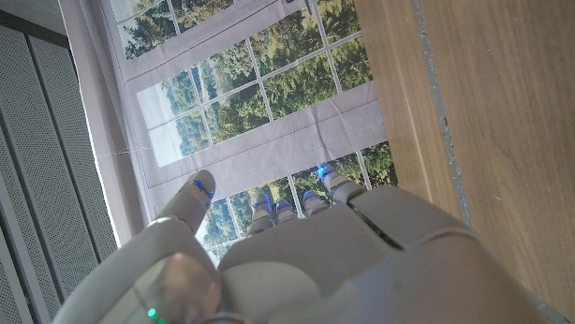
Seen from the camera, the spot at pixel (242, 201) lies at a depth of 0.612 m.
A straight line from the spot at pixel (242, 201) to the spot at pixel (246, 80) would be 0.324 m long.
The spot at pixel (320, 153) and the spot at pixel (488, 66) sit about 0.391 m from each other.
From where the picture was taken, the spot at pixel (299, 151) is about 0.585 m away.
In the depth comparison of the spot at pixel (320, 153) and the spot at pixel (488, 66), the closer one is the spot at pixel (488, 66).
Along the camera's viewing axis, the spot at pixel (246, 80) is 0.602 m out.
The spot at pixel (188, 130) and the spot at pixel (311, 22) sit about 0.449 m from each other.
